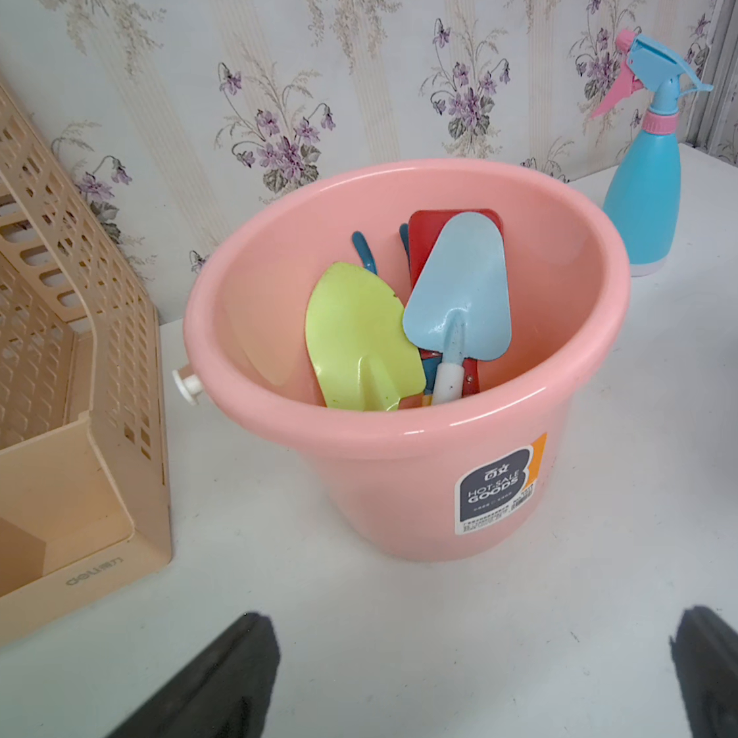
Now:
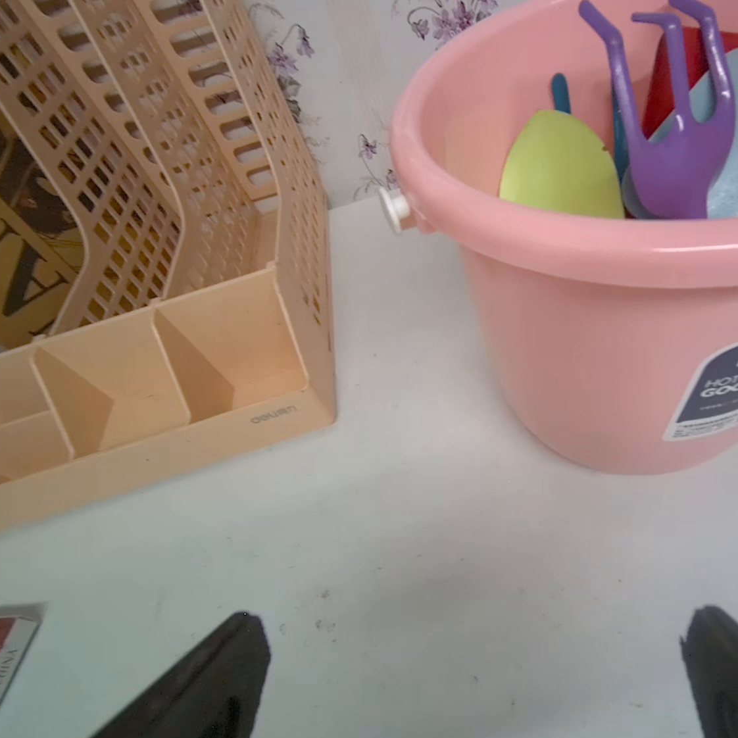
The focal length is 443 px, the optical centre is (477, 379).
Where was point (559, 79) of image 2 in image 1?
[358, 235]
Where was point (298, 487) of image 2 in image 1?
[129, 643]
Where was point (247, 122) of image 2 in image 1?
[46, 250]
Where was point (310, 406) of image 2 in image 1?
[139, 553]
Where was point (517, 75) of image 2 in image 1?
[319, 237]
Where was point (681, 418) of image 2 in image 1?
[463, 518]
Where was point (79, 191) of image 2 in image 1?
out of view
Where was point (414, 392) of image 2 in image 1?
[257, 513]
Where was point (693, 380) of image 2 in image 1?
[457, 495]
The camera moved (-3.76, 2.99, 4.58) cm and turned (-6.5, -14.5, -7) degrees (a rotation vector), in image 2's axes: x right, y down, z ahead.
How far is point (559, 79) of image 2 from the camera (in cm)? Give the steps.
Match in image 1: (358, 235)
Lens distortion: small, but non-square pixels can throw off triangulation
Depth ≈ 24.9 cm
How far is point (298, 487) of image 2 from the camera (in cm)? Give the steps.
Match in image 1: (129, 643)
Lens distortion: small, but non-square pixels can throw off triangulation
Depth ≈ 30.2 cm
